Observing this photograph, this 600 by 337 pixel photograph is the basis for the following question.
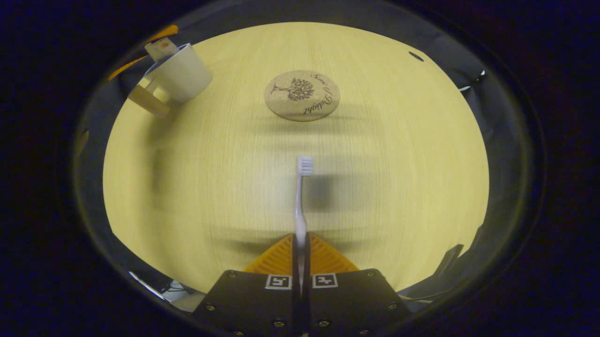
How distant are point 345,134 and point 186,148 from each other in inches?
7.89

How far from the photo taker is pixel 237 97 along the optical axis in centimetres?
16.4

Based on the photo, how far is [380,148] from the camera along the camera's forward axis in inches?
6.11

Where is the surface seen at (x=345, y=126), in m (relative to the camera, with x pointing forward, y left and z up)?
(0.159, -0.050, 0.059)

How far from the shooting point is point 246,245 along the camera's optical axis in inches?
5.56

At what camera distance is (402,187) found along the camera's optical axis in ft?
0.49

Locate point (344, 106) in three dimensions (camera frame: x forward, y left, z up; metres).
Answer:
(0.163, -0.053, 0.092)

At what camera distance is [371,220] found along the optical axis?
5.72 inches

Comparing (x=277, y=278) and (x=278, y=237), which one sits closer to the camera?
(x=277, y=278)

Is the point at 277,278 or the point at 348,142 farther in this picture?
the point at 348,142

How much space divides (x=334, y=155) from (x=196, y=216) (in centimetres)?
18.1

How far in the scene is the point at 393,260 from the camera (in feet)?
0.45

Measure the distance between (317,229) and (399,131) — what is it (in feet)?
0.55

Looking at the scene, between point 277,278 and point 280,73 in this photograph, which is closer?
point 277,278

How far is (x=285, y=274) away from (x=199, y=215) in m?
0.13

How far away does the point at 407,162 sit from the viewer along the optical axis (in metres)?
0.15

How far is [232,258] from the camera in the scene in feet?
0.45
